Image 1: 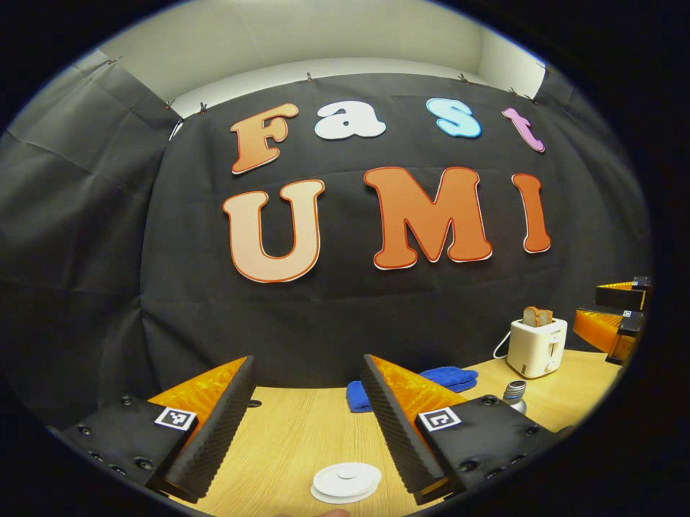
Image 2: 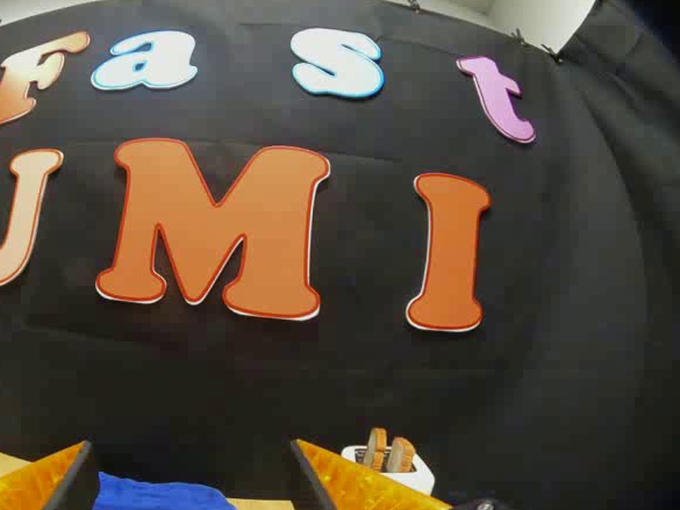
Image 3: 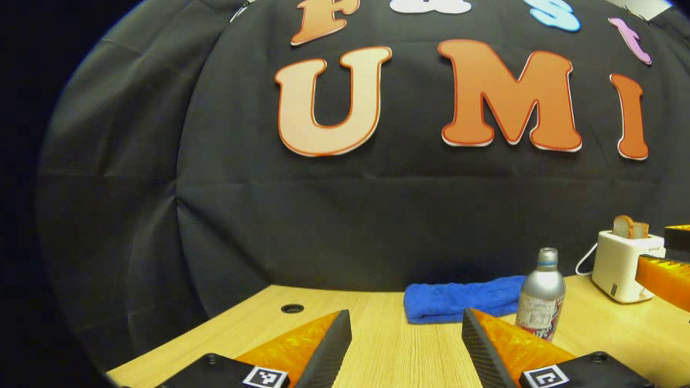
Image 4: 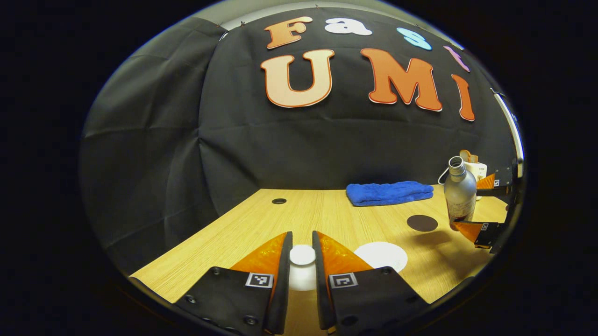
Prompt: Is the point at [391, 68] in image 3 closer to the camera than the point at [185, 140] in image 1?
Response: Yes.

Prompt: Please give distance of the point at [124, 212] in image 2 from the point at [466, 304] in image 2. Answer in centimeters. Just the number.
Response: 54.5

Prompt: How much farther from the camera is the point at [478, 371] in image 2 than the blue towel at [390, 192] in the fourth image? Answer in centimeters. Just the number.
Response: 7.7

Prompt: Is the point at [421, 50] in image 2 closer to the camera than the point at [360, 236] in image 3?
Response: No.

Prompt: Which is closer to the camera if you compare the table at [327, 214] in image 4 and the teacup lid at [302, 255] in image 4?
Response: teacup lid

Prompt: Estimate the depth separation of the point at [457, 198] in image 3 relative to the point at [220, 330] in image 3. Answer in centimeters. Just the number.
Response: 13.1

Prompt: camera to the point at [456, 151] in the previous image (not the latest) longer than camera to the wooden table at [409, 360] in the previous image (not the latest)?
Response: Yes.

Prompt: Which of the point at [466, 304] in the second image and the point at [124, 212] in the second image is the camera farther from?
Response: point at [466, 304] in the second image

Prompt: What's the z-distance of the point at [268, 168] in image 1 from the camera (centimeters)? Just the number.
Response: 68.1

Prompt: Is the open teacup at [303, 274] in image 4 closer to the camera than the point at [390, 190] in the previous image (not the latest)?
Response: Yes.

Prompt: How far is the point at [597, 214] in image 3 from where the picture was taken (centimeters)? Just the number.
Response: 37.3

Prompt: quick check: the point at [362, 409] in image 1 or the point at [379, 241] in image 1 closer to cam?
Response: point at [362, 409] in image 1

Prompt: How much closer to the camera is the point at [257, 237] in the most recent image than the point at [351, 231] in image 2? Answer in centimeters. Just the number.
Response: 23.5

